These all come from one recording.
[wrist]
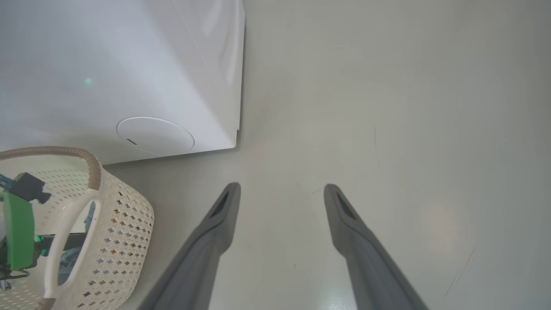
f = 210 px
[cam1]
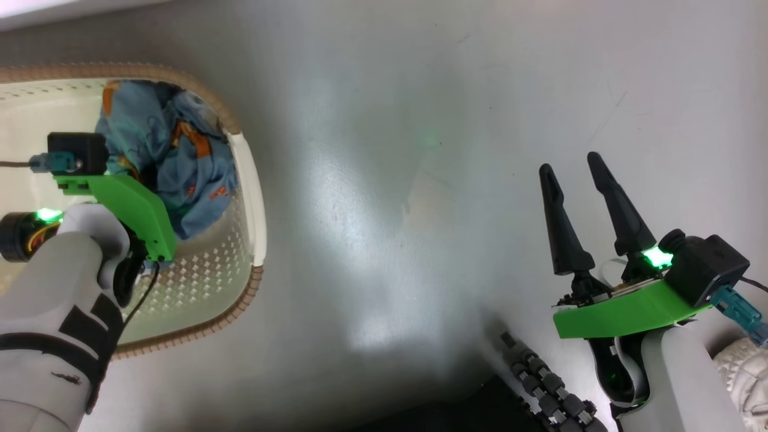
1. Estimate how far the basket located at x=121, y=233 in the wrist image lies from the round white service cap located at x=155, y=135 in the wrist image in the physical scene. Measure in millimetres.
141 millimetres
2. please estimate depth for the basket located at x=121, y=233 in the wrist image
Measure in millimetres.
260 millimetres
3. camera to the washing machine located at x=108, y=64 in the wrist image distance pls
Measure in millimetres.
200 millimetres
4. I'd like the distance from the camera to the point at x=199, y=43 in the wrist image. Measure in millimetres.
249 millimetres
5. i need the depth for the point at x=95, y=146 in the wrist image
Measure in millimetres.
335 millimetres
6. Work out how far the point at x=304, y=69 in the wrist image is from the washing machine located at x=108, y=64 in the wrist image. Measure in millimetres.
336 millimetres
